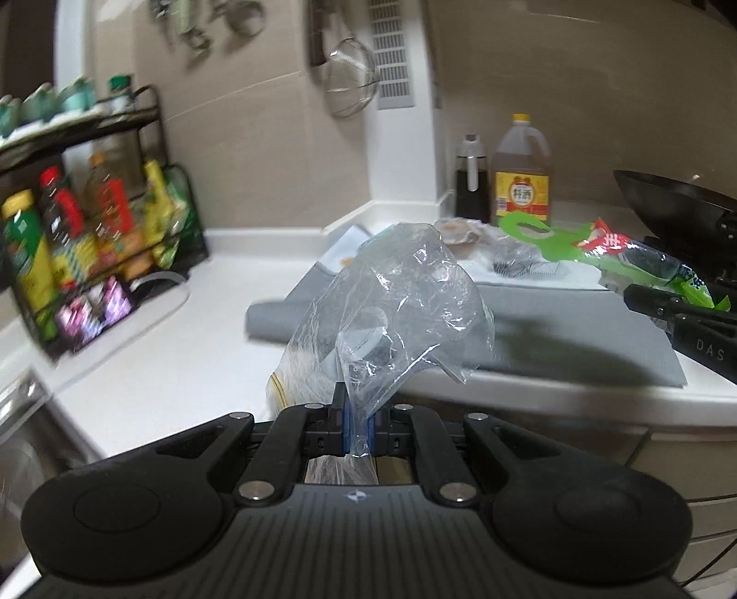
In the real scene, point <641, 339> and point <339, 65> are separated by 61.8 cm, point to point.
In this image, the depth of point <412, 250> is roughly 16.5 cm.
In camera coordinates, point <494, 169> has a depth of 66.7 cm.
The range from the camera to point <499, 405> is 31.9 cm.
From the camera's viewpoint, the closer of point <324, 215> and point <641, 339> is point <641, 339>.
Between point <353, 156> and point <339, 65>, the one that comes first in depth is point <339, 65>.
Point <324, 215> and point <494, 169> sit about 39.0 cm from each other.
